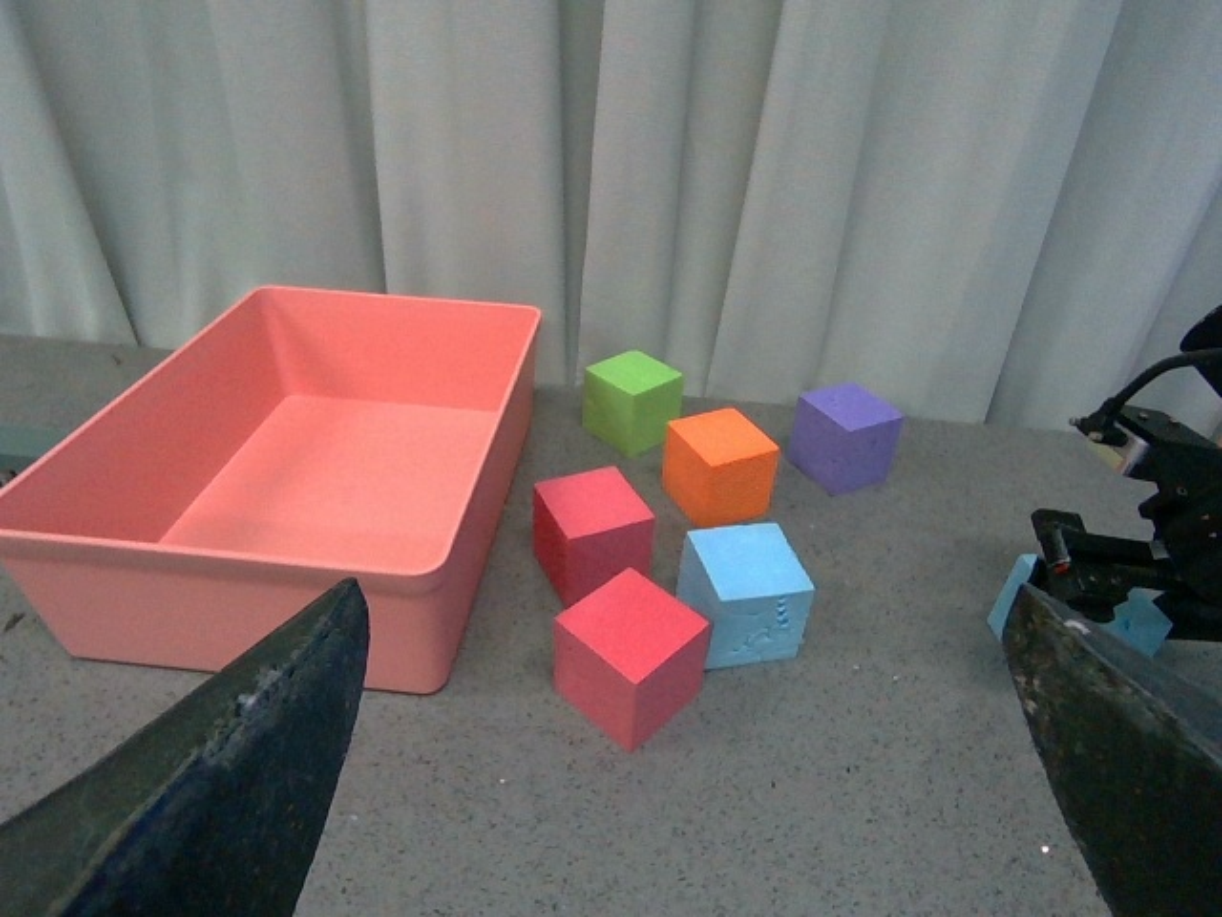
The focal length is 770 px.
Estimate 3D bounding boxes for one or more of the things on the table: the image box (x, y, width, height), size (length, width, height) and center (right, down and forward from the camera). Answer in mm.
- red cube: [554, 569, 156, 182]; [62, 59, 60]; [10, 113, 411] mm

